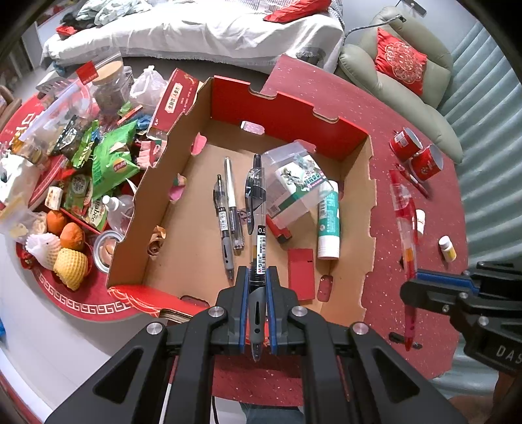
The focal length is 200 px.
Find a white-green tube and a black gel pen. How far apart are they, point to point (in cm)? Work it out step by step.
White-green tube: at (328, 221), depth ≈ 25.0 cm
Black gel pen: at (255, 212), depth ≈ 12.3 cm
Difference in the image plane ≈ 9.4 cm
Depth difference = 25.0 − 12.3 = 12.7 cm
Straight-line distance = √(difference in the image plane² + depth difference²) = √(9.4² + 12.7²) = 15.8 cm
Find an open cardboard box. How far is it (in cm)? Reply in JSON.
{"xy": [366, 208], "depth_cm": 21.8}
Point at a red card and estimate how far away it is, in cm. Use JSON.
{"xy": [300, 272], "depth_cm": 24.3}
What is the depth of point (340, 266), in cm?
24.0
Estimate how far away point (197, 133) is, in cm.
26.3
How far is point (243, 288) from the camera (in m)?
0.096
